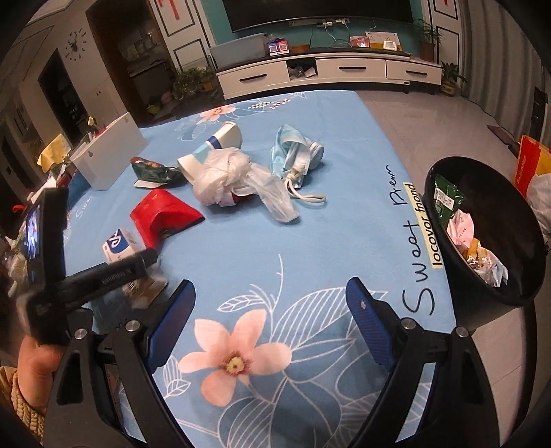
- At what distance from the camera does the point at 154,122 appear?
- 90.5 in
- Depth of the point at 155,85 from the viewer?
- 98.9 in
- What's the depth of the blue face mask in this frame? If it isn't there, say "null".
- 9.2 in
